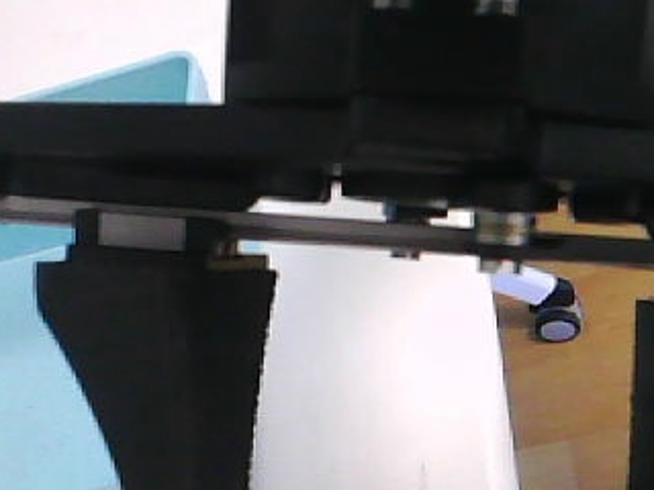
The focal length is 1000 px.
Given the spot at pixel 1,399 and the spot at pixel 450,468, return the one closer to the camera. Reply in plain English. Comparing the spot at pixel 1,399 and the spot at pixel 450,468, the smaller distance from the camera belongs to the spot at pixel 450,468.
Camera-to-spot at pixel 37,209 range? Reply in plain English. Relative to the camera, the spot at pixel 37,209 sits at a depth of 154 mm.
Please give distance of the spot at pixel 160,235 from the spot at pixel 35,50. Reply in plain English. The distance separating the spot at pixel 160,235 and the spot at pixel 35,50 is roughly 620 mm.
